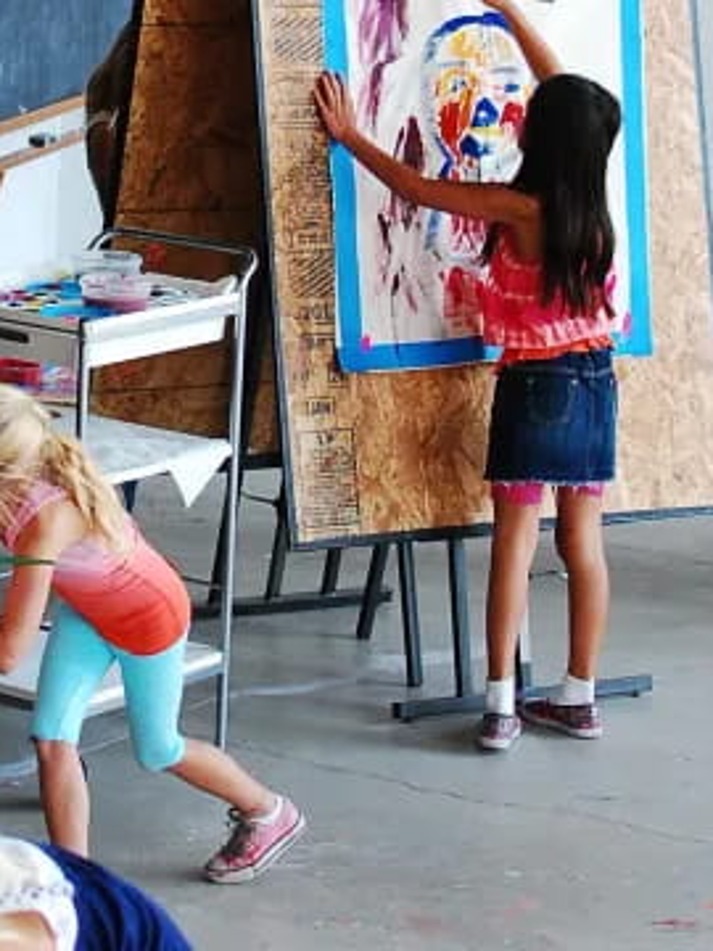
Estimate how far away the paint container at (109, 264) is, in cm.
469.5
